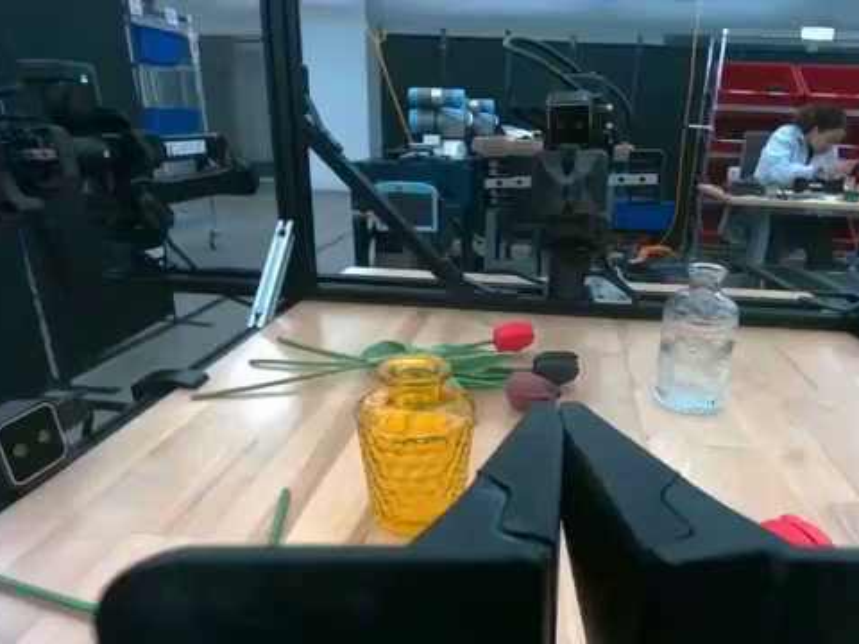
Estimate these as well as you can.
how far is the maroon tulip at x=535, y=387 in front of gripper along the direction its pointing
(Unit: millimeters)
Answer:
Roughly 352 millimetres
For the fingers to point straight at the green stem at x=59, y=600, how much horizontal and vertical travel is needed? (Unit: millimeters)
Answer:
Left 238 millimetres, down 178 millimetres
How far does the hand have to reach forward to get level with the green stem at x=59, y=600? (Unit: millimeters)
Answer:
Roughly 127 millimetres
